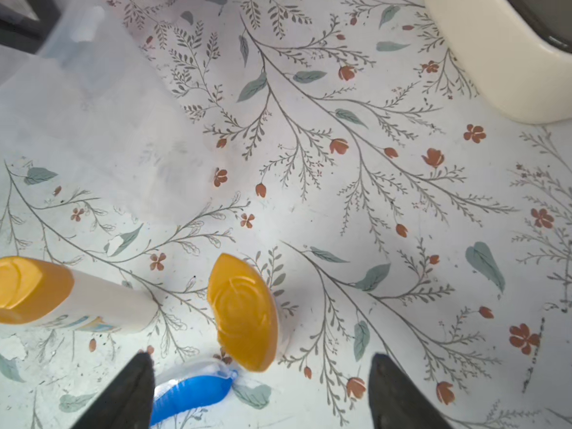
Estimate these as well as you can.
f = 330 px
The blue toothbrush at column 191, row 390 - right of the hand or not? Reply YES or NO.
NO
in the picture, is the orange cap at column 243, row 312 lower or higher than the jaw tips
higher
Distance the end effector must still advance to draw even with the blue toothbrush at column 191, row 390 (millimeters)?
67
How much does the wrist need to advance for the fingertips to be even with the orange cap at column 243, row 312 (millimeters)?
25
